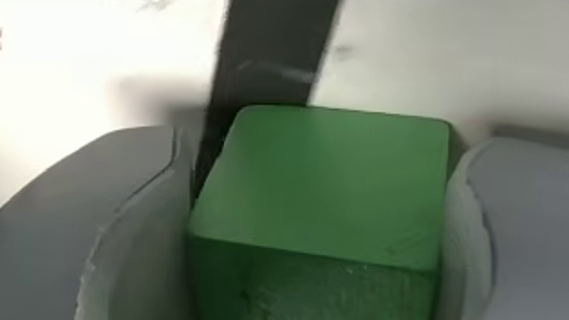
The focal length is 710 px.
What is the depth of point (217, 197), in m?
0.118
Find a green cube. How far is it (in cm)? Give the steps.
Position in the image: (326, 254)
Edge pixels: (188, 237), (439, 270)
Apparent span = sqrt((439 - 188)^2 + (270 - 237)^2) = 253 px
True span ≈ 3.8 cm
Distance from the camera = focal length * true span / apparent span = 710 * 3.8 / 253 = 10.7 cm
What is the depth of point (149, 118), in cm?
15.4
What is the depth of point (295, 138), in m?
0.129
